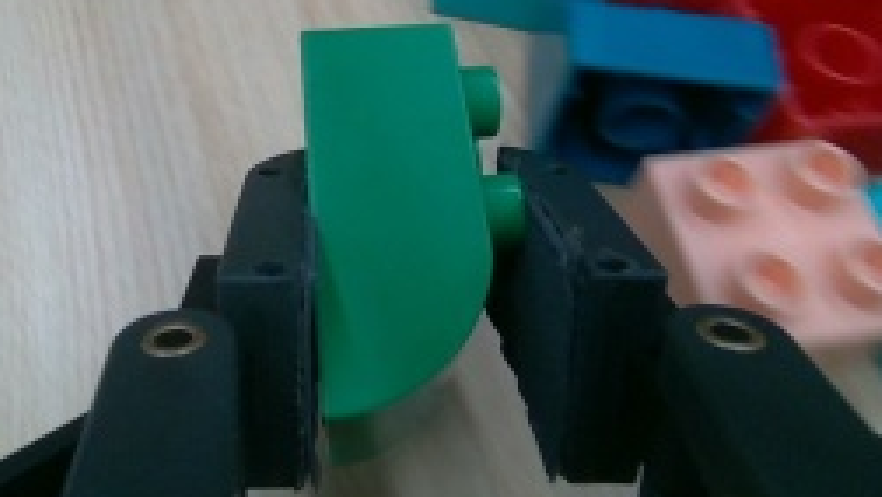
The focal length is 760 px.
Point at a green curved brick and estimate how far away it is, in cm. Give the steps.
Location: (411, 211)
Edge pixels: (315, 226), (524, 212)
Size in the image = √((524 - 315)² + (226 - 212)²) = 209 px
Actual size ≈ 2.5 cm
Depth = focal length × actual size / size in the image = 760 × 2.5 / 209 = 9.1 cm
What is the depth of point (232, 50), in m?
0.15
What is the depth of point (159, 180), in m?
0.14
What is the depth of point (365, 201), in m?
0.09
